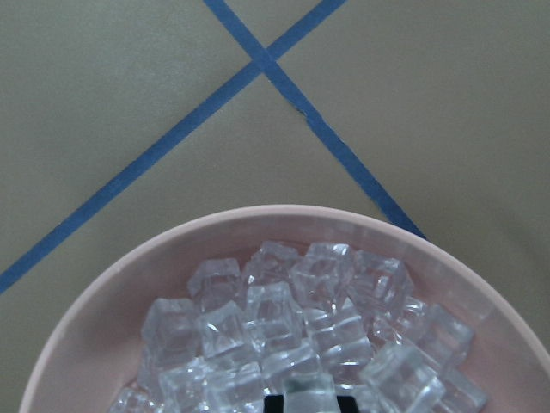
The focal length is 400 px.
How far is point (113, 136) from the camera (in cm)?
25.1
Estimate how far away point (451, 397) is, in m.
0.17
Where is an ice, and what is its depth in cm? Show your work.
Position in the image: (273, 314)
Edge pixels: (268, 285), (280, 350)
Apparent span = sqrt((280 - 268)**2 + (350 - 285)**2) = 66 px
Actual span ~ 2.9 cm
Depth = focal length * actual span / apparent span = 400 * 2.9 / 66 = 17.6 cm
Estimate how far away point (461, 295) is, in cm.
14.7
